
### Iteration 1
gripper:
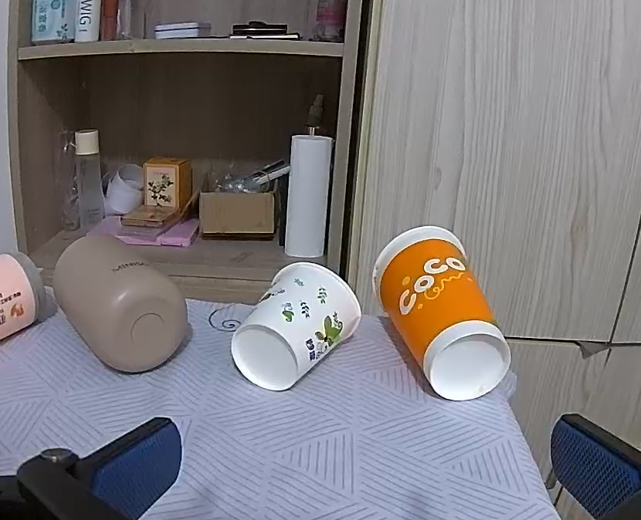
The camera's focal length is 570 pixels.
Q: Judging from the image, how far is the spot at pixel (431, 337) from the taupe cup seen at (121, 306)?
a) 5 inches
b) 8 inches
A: b)

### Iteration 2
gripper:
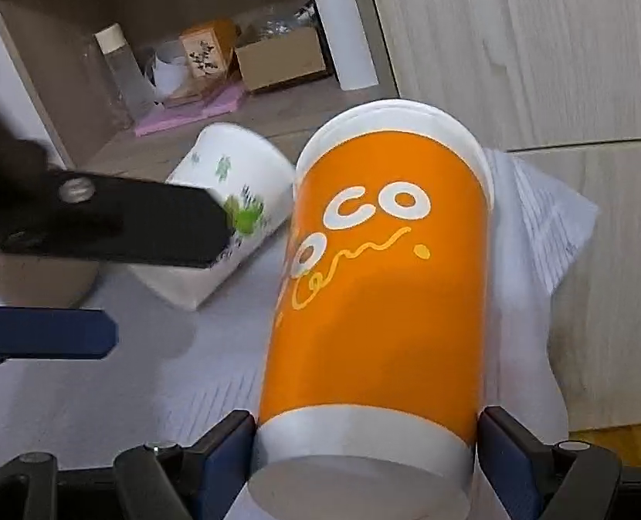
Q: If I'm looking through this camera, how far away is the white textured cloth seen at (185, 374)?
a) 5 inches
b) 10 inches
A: b)
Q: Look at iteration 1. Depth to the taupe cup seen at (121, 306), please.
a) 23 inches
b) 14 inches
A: b)
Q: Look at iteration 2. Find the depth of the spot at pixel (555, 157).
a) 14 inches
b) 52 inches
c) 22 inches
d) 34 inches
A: c)

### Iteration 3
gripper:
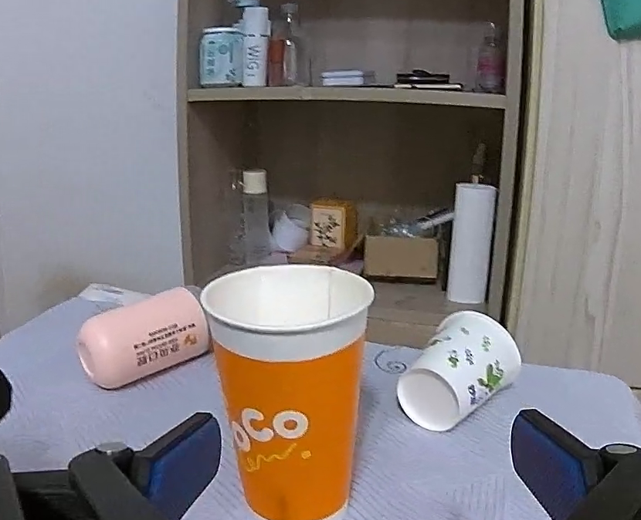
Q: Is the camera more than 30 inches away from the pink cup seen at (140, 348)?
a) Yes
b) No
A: b)
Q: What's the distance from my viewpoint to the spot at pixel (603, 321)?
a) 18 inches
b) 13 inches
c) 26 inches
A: c)
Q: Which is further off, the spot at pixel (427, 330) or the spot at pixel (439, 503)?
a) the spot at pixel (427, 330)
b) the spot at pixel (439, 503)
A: a)
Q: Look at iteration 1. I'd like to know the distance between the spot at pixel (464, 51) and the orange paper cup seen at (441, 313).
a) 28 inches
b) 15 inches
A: b)
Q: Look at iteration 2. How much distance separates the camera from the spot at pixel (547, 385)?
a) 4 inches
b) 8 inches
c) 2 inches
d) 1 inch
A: b)
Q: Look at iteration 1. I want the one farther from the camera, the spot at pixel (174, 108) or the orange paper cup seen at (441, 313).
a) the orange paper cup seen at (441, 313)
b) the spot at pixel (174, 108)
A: b)
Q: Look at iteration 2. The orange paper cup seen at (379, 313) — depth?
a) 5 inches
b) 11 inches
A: a)
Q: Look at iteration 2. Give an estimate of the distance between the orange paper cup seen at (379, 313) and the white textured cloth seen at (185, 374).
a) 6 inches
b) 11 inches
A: a)
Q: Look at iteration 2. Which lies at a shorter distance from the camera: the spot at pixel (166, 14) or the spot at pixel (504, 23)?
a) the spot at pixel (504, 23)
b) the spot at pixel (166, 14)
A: a)
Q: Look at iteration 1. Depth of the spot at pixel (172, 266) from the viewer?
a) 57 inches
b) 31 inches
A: b)
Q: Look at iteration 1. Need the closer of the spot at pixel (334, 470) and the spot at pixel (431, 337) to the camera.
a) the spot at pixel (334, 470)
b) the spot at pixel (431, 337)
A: a)
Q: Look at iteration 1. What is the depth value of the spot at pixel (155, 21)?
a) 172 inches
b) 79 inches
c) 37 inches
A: c)
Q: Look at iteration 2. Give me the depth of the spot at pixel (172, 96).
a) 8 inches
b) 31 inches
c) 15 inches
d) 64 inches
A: b)
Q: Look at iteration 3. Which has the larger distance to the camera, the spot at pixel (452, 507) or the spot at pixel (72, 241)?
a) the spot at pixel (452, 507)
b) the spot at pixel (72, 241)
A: b)
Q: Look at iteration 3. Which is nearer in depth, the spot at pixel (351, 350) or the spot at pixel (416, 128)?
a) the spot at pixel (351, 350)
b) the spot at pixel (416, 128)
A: a)
